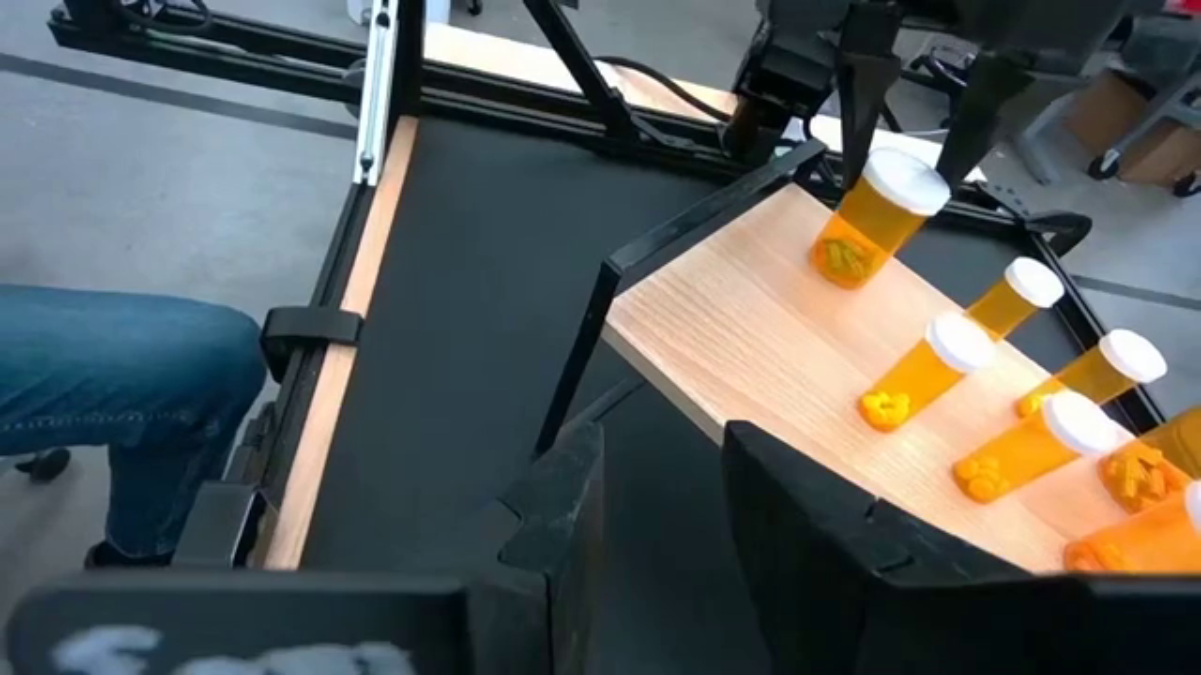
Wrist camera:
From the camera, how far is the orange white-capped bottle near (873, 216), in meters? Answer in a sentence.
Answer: The depth of the orange white-capped bottle near (873, 216) is 0.308 meters.
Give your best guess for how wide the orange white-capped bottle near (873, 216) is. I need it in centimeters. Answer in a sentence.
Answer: The breadth of the orange white-capped bottle near (873, 216) is about 3.9 centimeters.
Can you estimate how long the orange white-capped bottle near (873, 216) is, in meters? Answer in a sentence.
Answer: At its longest, the orange white-capped bottle near (873, 216) measures roughly 0.074 meters.
